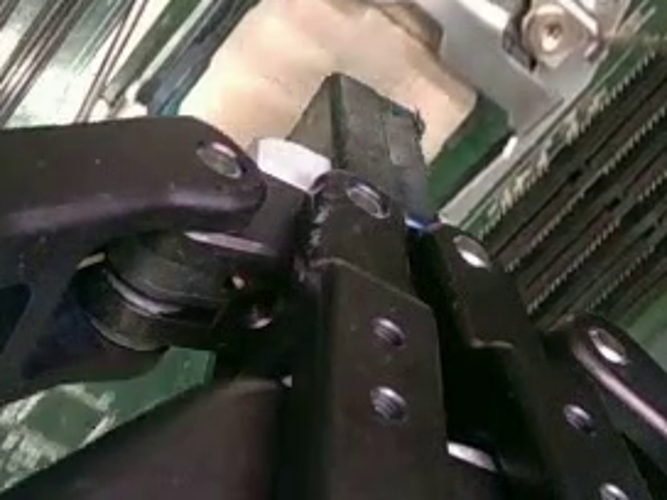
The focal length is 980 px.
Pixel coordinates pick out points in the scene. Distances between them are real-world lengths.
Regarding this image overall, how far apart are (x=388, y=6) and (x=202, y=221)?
72 millimetres

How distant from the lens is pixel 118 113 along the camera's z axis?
0.175 metres

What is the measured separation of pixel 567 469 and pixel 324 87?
9.3 centimetres

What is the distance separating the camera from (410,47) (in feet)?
0.561

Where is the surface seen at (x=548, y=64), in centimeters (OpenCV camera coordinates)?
(3.9, -3.4, 17.8)

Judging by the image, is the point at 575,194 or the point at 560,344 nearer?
the point at 560,344

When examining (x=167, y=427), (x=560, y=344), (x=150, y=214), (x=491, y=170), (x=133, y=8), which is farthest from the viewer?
(x=491, y=170)

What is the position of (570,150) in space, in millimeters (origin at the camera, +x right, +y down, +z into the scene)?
(46, -19, 190)

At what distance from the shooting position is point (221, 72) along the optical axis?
0.170 m

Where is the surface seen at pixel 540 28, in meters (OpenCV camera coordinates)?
(0.037, -0.039, 0.172)

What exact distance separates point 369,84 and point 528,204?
0.143 feet

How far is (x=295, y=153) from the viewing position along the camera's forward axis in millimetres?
143

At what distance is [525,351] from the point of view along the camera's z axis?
0.111 meters

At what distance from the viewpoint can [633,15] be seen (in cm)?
17.9

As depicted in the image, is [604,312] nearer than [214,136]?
No

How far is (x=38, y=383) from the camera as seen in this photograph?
104 millimetres

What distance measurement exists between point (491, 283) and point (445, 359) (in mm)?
20

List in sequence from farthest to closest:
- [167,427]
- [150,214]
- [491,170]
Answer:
[491,170] → [150,214] → [167,427]

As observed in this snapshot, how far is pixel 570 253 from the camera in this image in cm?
19.9

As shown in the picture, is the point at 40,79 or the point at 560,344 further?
the point at 40,79

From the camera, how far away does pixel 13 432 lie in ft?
0.700

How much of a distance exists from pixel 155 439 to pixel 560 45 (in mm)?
121

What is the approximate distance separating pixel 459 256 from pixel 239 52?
59 mm
